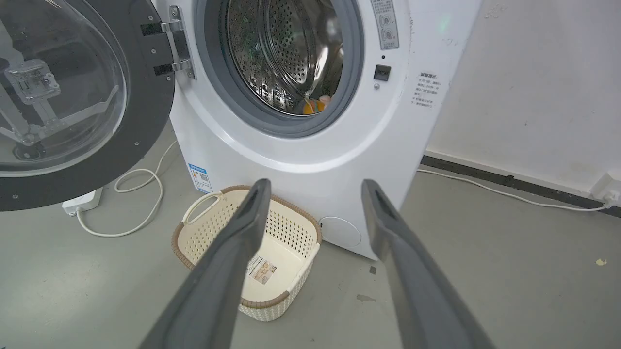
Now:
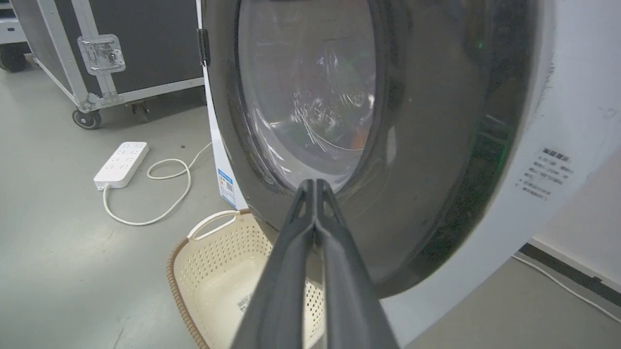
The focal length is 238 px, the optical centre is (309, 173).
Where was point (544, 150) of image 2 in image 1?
[421, 74]
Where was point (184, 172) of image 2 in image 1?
[153, 179]
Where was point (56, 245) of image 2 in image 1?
[48, 273]
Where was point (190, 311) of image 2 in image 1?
hidden
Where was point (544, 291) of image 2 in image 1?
[477, 196]
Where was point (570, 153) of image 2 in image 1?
[435, 72]
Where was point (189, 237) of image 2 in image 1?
[184, 222]
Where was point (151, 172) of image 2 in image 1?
[119, 187]
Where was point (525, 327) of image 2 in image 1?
[467, 224]
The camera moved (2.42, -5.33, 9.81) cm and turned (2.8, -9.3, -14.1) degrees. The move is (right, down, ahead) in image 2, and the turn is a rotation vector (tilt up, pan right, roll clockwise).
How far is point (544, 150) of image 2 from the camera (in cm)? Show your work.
Match in image 1: (421, 74)
Lens distortion: too large to triangulate
Depth by eye ≈ 20.1 cm
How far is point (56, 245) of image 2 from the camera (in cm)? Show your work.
Match in image 1: (48, 273)
Lens distortion: too large to triangulate
Depth by eye ≈ 57.9 cm
